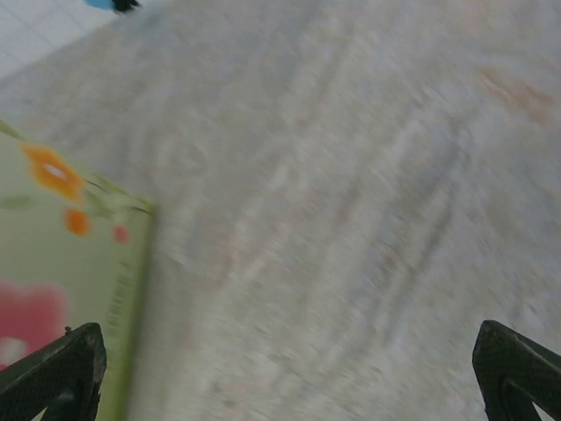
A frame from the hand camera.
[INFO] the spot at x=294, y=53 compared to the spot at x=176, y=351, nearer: the spot at x=176, y=351
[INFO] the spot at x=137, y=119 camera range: 38cm
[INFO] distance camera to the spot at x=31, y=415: 7cm
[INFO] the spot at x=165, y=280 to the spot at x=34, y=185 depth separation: 7cm
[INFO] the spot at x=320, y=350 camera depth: 21cm
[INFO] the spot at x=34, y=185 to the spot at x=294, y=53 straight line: 22cm
